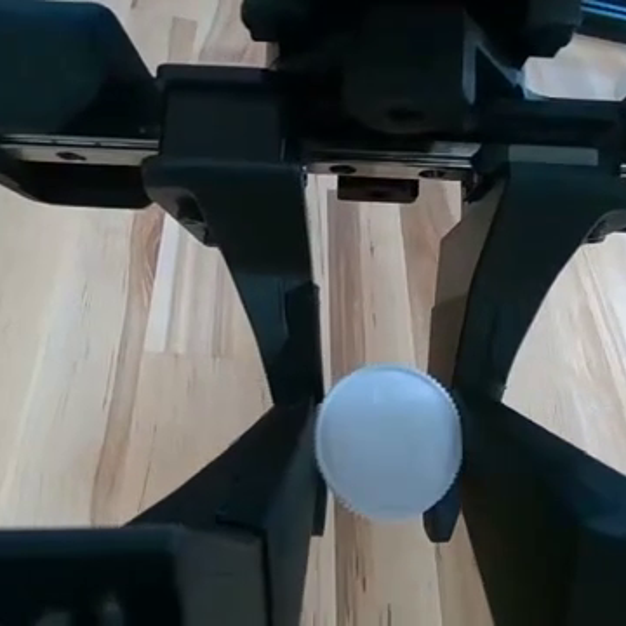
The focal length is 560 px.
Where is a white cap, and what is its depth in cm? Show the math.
Position in the image: (386, 419)
Edge pixels: (388, 366), (388, 519)
Apparent span = 519 - 366 = 153 px
Physical span ≈ 2.5 cm
Depth = focal length × physical span / apparent span = 560 × 2.5 / 153 = 9.2 cm
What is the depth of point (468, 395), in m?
0.10
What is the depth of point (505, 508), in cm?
7.6
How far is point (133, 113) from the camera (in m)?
0.10
